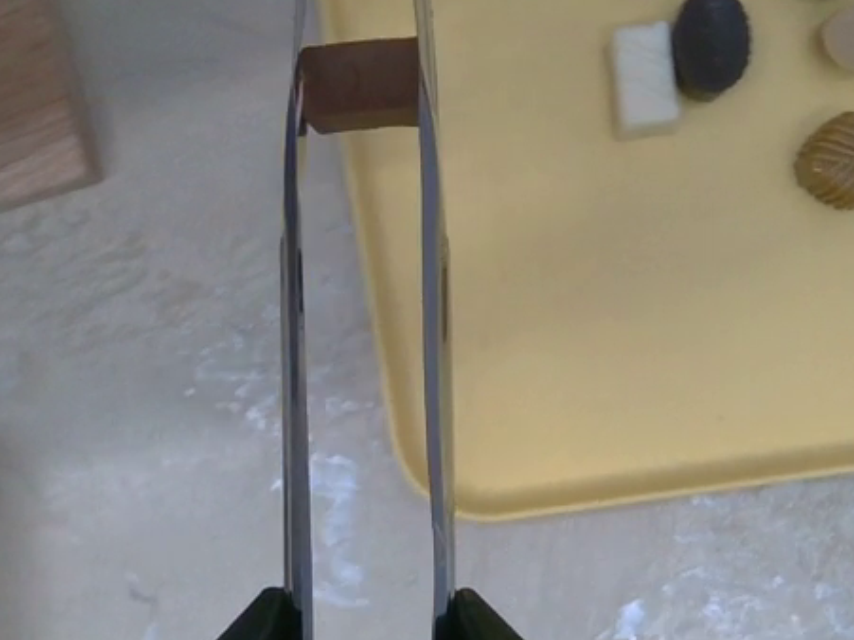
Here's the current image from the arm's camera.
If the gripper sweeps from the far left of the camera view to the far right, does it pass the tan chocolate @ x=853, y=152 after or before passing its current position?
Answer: after
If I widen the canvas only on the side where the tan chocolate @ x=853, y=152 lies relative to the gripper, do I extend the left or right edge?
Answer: right
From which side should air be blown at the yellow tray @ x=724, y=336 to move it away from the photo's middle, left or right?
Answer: left
